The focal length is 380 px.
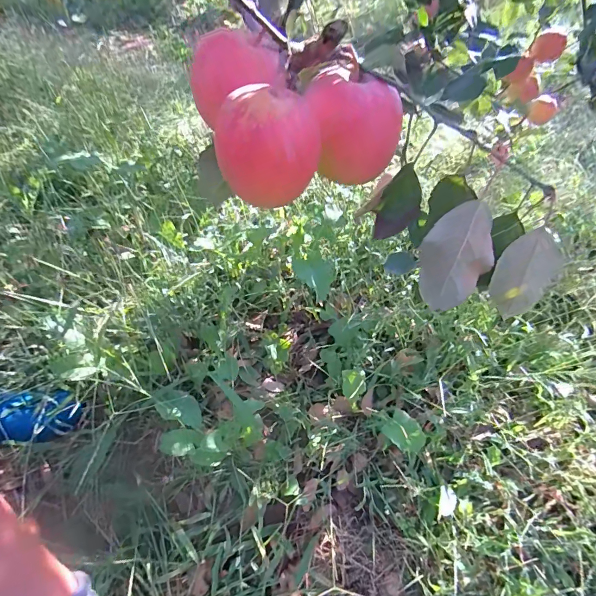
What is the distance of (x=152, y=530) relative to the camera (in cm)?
58.8

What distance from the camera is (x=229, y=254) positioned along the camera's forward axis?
2.590 feet

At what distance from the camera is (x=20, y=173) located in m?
1.364

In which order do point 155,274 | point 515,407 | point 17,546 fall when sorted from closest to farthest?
point 17,546, point 515,407, point 155,274

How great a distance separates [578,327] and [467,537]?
48.4cm

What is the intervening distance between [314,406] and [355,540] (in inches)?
8.68

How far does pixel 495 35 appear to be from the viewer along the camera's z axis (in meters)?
0.600

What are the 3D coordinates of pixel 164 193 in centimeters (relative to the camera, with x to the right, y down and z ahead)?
(-37.9, -29.3, 110.4)

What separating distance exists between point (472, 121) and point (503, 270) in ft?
1.664

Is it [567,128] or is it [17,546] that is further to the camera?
[567,128]

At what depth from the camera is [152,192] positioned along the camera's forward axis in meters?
1.102

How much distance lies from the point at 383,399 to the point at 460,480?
18.5cm

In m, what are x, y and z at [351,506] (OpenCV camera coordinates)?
(0.088, 0.344, 0.598)

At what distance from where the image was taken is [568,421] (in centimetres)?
64.4

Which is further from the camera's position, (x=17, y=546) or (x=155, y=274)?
(x=155, y=274)

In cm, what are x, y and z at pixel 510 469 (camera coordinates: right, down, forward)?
(36.2, 29.3, 61.5)

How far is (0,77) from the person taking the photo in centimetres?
215.4

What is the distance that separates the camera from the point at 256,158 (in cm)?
20.3

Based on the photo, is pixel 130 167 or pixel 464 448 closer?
pixel 464 448

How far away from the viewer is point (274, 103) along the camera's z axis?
0.199 m

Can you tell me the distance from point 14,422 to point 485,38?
1.003 m

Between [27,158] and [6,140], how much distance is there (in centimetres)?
11.2

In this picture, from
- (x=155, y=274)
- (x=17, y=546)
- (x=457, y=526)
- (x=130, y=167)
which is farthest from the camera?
(x=130, y=167)
